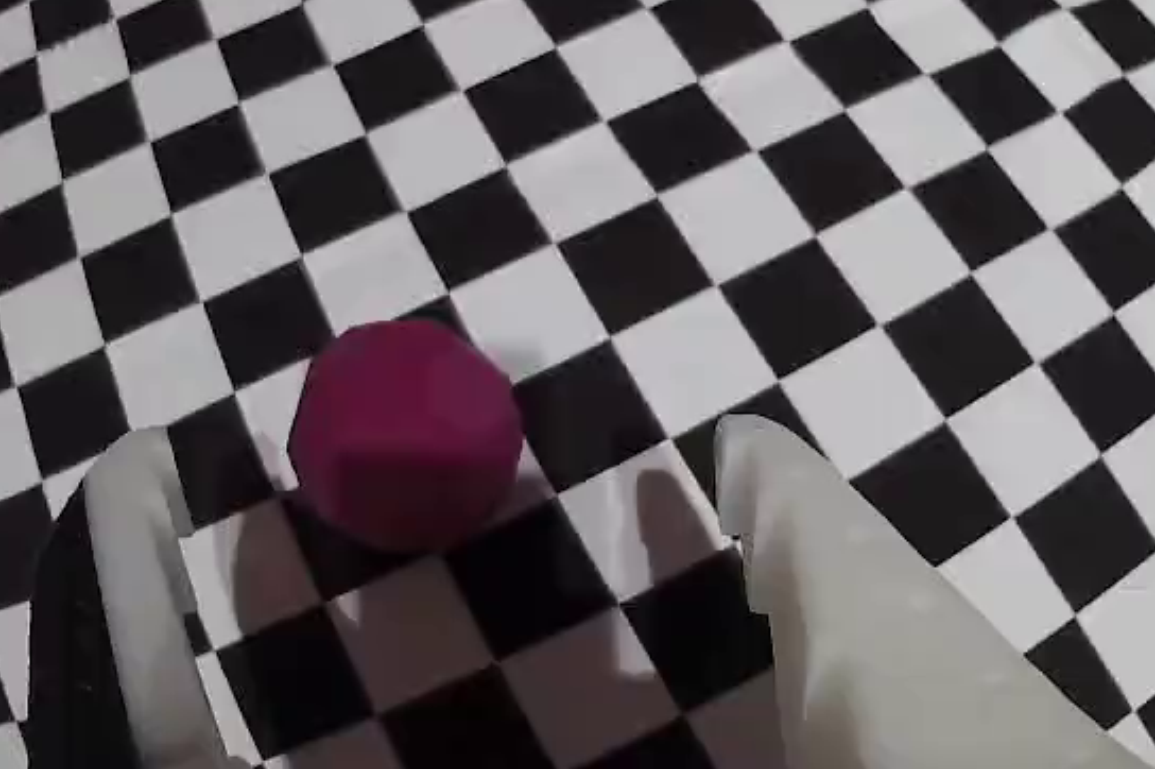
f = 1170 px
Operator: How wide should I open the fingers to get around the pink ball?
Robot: 31 mm
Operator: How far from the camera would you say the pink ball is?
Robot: 154 mm
